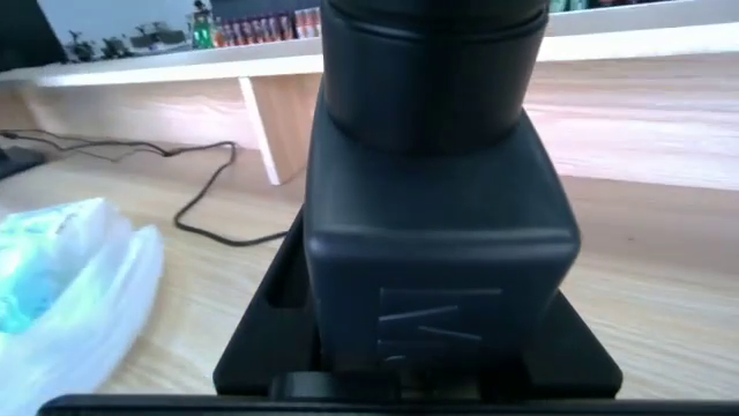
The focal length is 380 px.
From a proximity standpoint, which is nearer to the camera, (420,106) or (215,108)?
(420,106)

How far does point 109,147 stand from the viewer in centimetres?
96.0

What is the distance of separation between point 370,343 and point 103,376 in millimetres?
334

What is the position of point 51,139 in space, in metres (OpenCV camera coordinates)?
(-0.888, -0.191, 1.069)

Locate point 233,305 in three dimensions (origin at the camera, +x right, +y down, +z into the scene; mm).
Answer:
(-123, 91, 351)

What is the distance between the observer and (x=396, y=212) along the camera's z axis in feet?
0.176

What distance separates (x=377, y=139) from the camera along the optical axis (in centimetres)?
6.0

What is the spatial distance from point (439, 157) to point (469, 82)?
0.49 inches

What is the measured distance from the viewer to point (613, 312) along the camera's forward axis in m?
0.284

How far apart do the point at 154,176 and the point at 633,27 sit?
0.737m

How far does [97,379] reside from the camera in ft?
0.973

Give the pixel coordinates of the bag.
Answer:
[69,302]

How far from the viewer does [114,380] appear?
29.7 centimetres

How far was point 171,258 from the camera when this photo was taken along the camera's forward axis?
0.435 meters

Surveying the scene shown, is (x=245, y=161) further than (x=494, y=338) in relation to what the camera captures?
Yes

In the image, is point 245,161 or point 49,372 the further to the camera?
point 245,161

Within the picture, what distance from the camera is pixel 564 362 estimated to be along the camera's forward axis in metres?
0.068

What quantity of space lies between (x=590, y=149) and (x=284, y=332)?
43.0 cm
